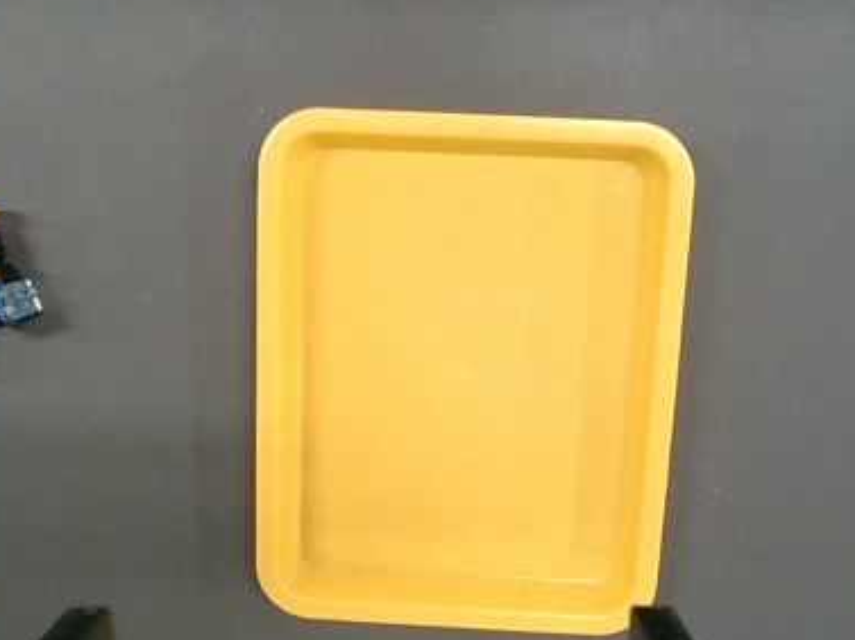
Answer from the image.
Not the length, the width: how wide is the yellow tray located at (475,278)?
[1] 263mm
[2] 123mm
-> [1]
